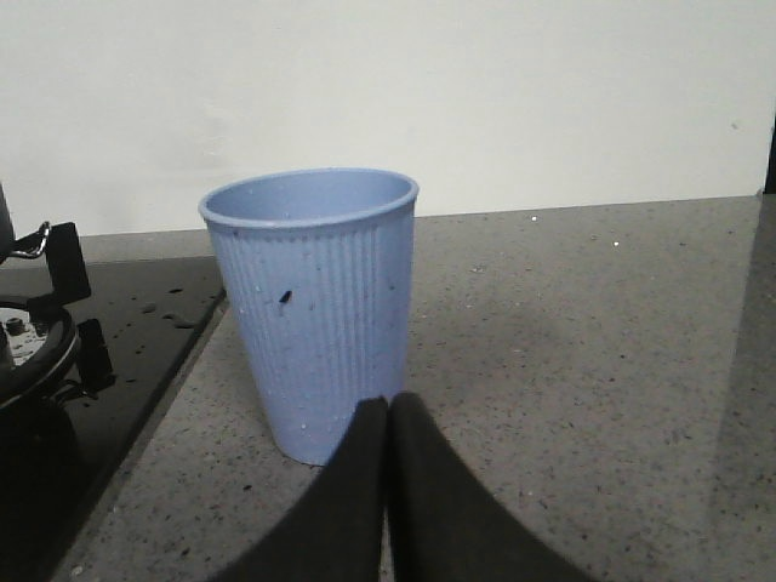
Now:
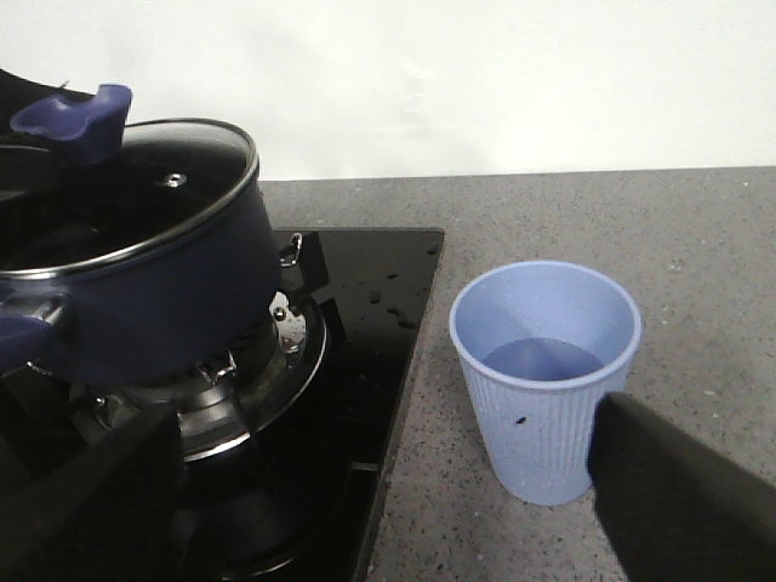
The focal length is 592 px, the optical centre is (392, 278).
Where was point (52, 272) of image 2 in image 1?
out of view
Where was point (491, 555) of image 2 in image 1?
[261, 527]
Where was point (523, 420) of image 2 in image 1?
[288, 295]
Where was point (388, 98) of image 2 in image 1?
[186, 139]
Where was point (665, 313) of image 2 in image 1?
[469, 300]
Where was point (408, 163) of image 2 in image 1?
hidden
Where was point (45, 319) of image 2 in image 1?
out of view
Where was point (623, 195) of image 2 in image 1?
[427, 229]
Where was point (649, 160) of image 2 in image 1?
[450, 208]
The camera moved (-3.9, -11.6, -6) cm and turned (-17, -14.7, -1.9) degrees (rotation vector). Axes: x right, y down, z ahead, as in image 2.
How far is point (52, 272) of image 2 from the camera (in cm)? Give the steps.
Match in image 1: out of view, so can't triangulate
Estimated depth ~ 27.3 cm
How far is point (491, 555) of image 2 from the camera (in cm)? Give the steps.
Match in image 1: (261, 527)
Lens distortion: small
With the camera's turn undone = (261, 527) rotated by (17, 14.7, 1.9) degrees = (415, 333)
Shift in y = 333 - 555 = -222 px
Pixels from centre = 333 - 278 = 55 px
Depth = (focal length * move down - pixels from centre * move ahead) / shift = (592 * (-11.6) - 55 * (-6)) / (-222) = (-6867.2 - (-330)) / (-222) = -6537.2 / (-222) = 29.4 cm
